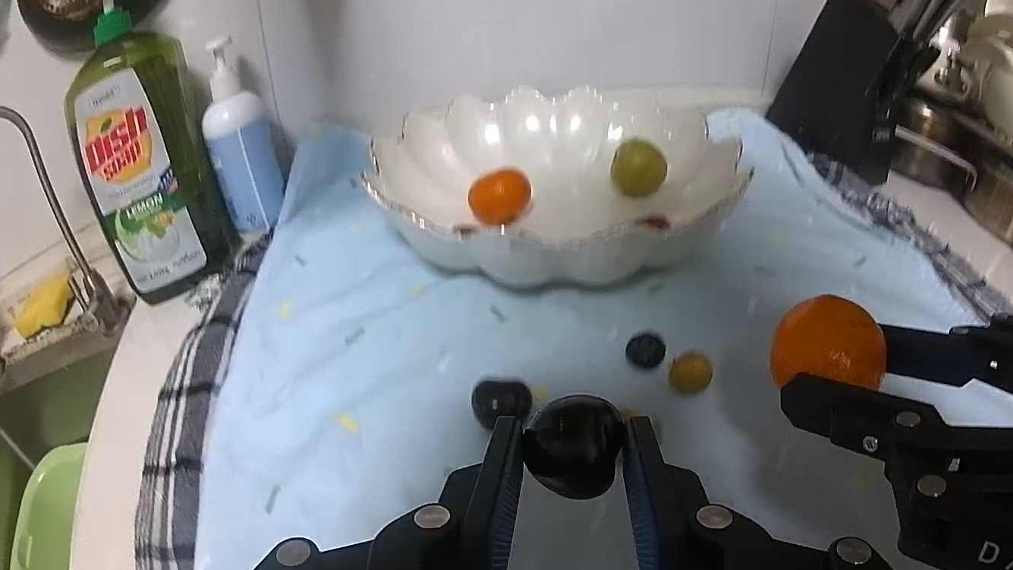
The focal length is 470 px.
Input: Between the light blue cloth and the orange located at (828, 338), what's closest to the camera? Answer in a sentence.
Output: Of the light blue cloth and the orange located at (828, 338), the lower depth value goes to the orange.
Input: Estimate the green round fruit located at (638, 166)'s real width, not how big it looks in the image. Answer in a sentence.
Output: The green round fruit located at (638, 166) is approximately 45 mm in width.
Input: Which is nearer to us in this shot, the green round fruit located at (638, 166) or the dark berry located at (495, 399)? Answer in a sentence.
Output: Between the green round fruit located at (638, 166) and the dark berry located at (495, 399), the one closer to the camera is the dark berry.
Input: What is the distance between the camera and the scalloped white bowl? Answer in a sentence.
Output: The distance between the lens and the scalloped white bowl is 232 mm.
